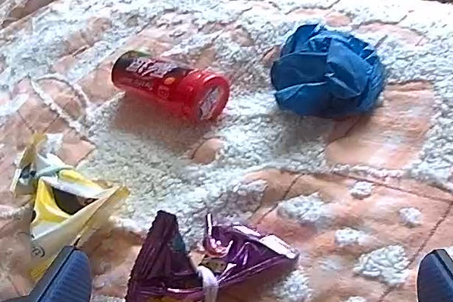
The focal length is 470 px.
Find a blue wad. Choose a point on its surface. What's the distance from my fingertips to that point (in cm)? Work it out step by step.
Where the fingertips would meet: at (259, 261), depth ≈ 12.9 cm
Blue wad: at (325, 80), depth ≈ 24.6 cm
Forward = object depth - fingertip depth = 24.6 - 12.9 = 11.7 cm
Right of the fingertips ≈ 3.6 cm
Down from the fingertips ≈ -6.4 cm
Straight-line distance = √(forward² + right² + down²) = √(11.7² + 3.6² + (-6.4)²) = 13.8 cm
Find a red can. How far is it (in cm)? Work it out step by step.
Pixel: (175, 88)
Opposite edges: (164, 107), (175, 63)
Apparent size = √((175 - 164)² + (107 - 63)²) = 45 px
True size ≈ 2.9 cm
Distance from the camera = focal length × true size / apparent size = 470 × 2.9 / 45 = 30.3 cm
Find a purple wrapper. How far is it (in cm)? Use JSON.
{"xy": [201, 272], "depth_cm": 19.0}
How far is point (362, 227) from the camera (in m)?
0.199
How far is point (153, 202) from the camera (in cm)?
26.1
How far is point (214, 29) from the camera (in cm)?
33.8
